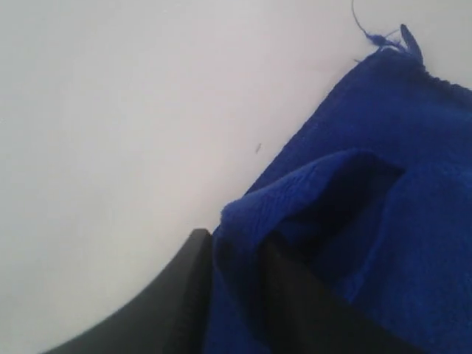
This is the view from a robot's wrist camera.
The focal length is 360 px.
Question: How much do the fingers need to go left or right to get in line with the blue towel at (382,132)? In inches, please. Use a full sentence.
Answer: Measured left/right from the fingertips, the blue towel at (382,132) sits 2.7 inches to the right.

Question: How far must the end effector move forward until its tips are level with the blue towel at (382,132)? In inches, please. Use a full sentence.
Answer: Along the tool axis, the blue towel at (382,132) sits beyond the tool tip by 2.4 inches.

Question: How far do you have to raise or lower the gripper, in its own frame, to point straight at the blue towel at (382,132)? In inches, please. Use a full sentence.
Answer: Seen from the wrist camera, the blue towel at (382,132) sits off the gripper axis vertically, at 1.0 inches up.

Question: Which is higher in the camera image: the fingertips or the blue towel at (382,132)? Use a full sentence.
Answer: In the camera image, the blue towel at (382,132) appears higher than the fingertips.

